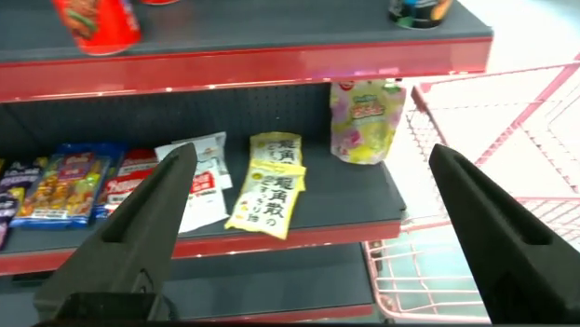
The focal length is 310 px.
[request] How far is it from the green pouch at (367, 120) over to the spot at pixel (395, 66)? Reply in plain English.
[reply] In the real scene, the green pouch at (367, 120) and the spot at pixel (395, 66) are separated by 35.3cm, point to point.
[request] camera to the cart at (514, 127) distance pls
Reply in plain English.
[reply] Looking through the camera, the cart at (514, 127) is about 77.8cm away.
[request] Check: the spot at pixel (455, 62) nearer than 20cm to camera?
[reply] No
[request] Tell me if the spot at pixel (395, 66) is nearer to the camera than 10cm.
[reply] No
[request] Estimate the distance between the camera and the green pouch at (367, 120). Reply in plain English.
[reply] The green pouch at (367, 120) has a depth from the camera of 70.1cm.
